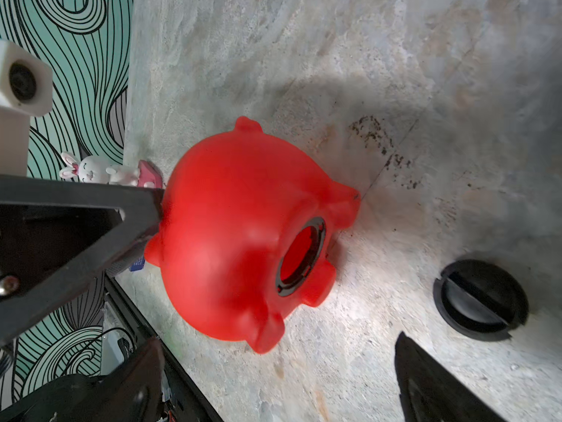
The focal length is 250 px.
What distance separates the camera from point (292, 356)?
0.664 feet

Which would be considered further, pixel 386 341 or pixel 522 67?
pixel 386 341

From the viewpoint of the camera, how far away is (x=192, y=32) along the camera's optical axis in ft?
0.999

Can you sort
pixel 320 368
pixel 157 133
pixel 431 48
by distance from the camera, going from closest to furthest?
pixel 431 48
pixel 320 368
pixel 157 133

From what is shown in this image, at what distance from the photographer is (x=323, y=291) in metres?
0.155

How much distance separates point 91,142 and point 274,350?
514 millimetres

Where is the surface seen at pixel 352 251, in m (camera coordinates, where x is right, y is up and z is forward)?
(0.047, -0.025, 0.170)

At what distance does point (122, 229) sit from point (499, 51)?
195mm

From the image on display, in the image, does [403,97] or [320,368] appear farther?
[320,368]

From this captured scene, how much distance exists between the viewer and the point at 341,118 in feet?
0.575

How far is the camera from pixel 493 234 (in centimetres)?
12.6

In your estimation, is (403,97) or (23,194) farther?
(403,97)

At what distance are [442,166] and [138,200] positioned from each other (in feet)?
0.515

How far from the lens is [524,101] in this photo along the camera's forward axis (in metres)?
0.119

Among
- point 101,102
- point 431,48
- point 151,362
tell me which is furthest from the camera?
point 101,102

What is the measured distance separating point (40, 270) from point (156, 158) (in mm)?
292

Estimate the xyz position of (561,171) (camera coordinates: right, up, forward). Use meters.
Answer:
(0.120, 0.016, 0.112)

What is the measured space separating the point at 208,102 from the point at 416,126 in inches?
8.58

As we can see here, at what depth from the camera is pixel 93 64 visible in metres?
0.456

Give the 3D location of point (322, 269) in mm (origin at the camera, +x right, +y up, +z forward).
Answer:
(26, -34, 157)

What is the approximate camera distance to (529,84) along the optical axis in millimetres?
118

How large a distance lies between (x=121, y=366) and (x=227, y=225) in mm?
56

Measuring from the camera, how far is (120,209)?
11.4cm
